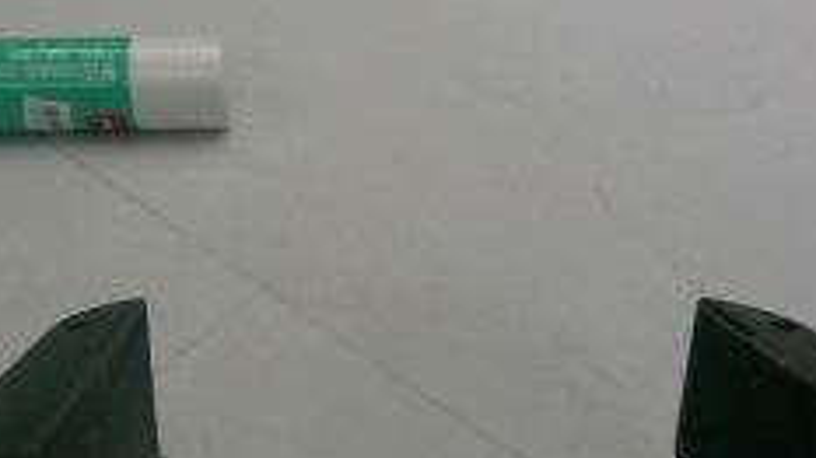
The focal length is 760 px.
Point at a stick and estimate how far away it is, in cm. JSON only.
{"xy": [43, 82], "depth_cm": 20.2}
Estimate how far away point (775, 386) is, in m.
0.080
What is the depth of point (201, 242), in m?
0.193
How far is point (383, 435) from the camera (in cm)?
15.9
